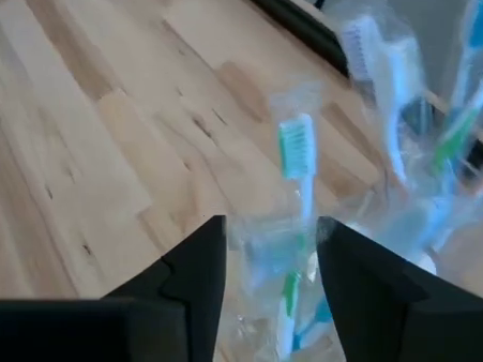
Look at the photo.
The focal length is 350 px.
TCP to the toothbrush at <297, 130> along tool axis = 5.3 cm
the toothbrush at <297, 130> alignment move from the tool axis = right 1.5 cm, up 1.9 cm
